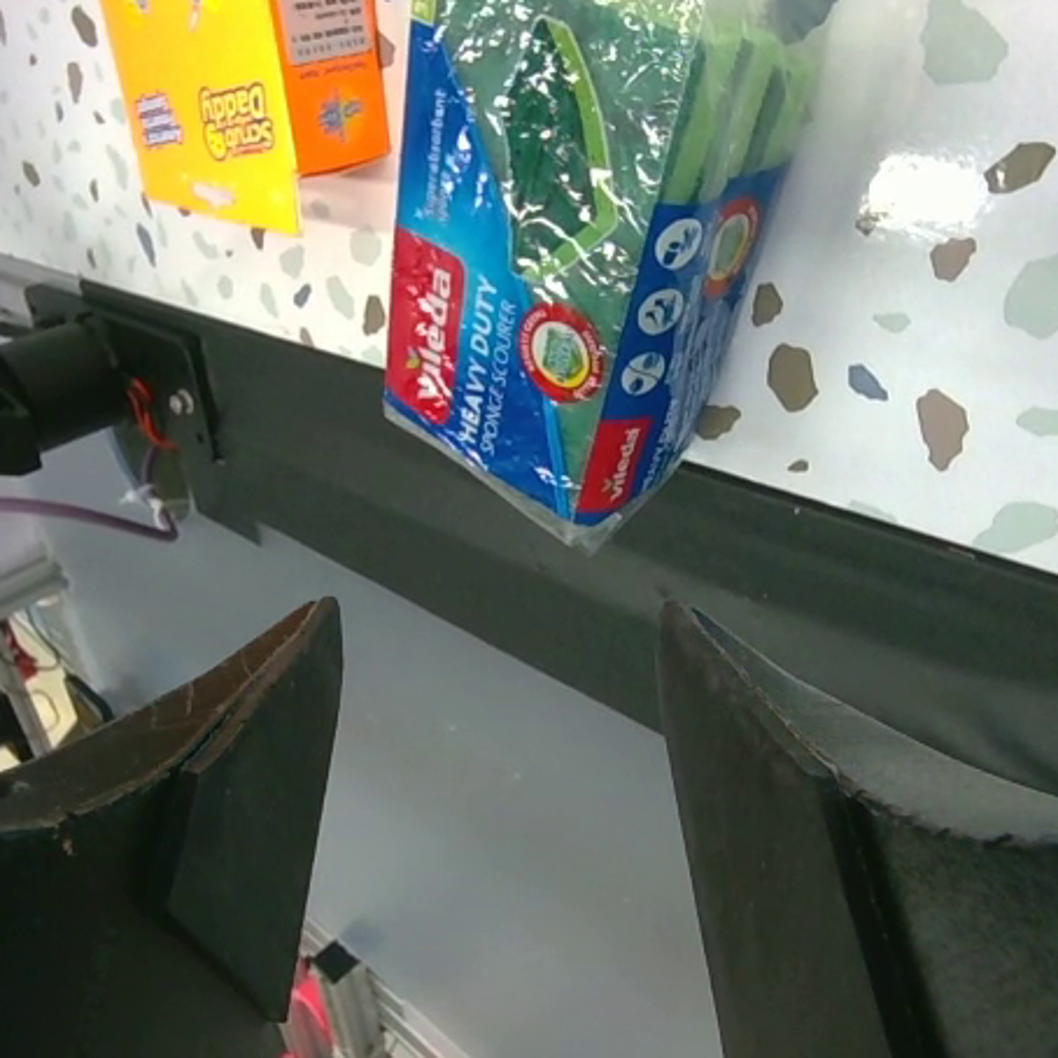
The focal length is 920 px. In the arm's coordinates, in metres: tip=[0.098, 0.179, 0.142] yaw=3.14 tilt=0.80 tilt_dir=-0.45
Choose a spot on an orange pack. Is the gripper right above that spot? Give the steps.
Orange pack: pixel (241, 38)
Where the gripper would land: (864, 375)
Gap right in the picture ~ -0.191 m
Gap up in the picture ~ 0.071 m
Picture right, in the arm's axes = (cos(yaw), sin(yaw)) = (cos(3.14), sin(3.14)) = (-1.000, 0.002)
Picture up, in the arm's axes = (-sin(yaw), cos(yaw)) = (-0.002, -1.000)
Move = gap right * picture right + gap up * picture up = -0.191 * (-1.000, 0.002) + 0.071 * (-0.002, -1.000) = (0.191, -0.071) m
Goal = tip + move = (0.098, 0.179) + (0.191, -0.071) = (0.289, 0.108) m
Length of the move = sqrt(0.191**2 + (-0.071)**2) = 0.204 m
Lined up (within 0.02 m)? 0.204 >= 0.02, so no
